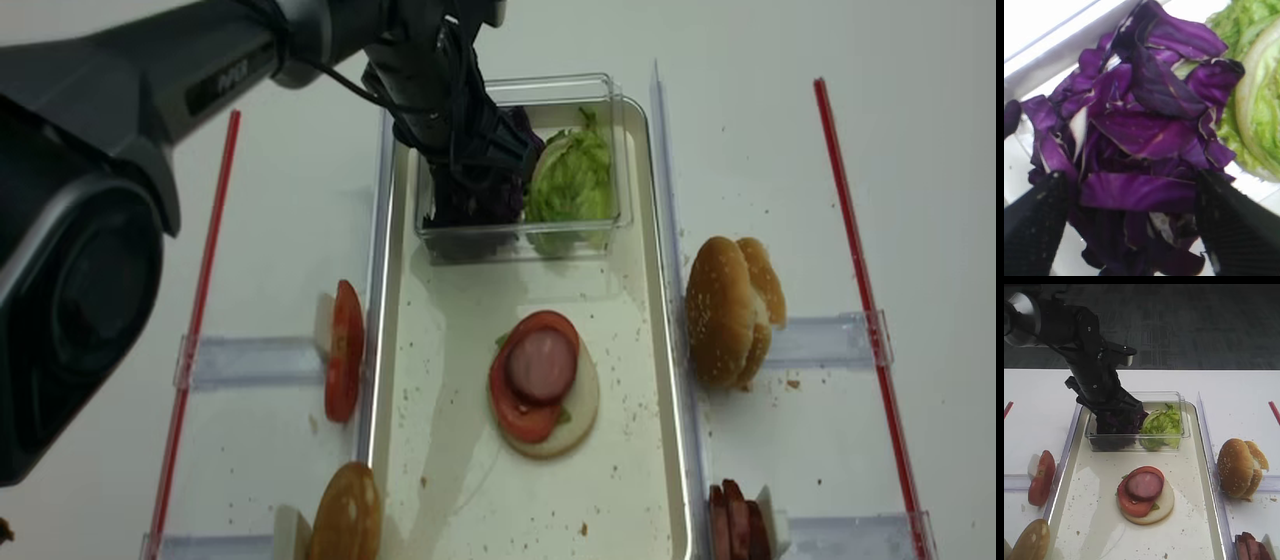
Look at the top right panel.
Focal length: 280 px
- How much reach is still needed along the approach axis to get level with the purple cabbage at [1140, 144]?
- 7 mm
